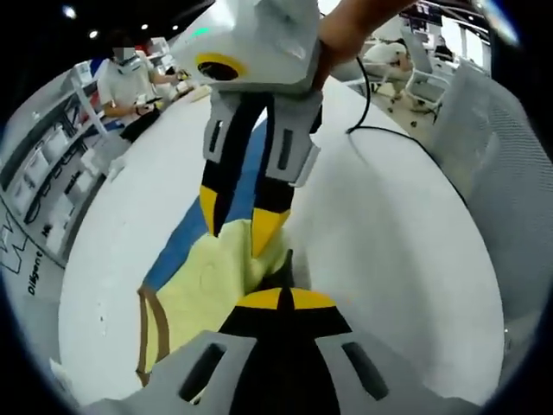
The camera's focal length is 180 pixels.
The point at column 301, row 89 and the smooth white table located at column 389, row 251 sit about 0.16m from each other.
Measured point to point, the point at column 393, row 142 and the point at column 416, row 127 are 1.85m apart.
Of the smooth white table located at column 389, row 251 and the point at column 301, row 89, the one nearer the lens is the point at column 301, row 89.
Relative to the camera, the point at column 393, row 142 sits at a depth of 0.24m.
The distance between the lens and the point at column 317, row 86 is 0.10m.
Between the point at column 416, row 127 and the point at column 409, row 235, the one that lies farther from the camera is the point at column 416, row 127.
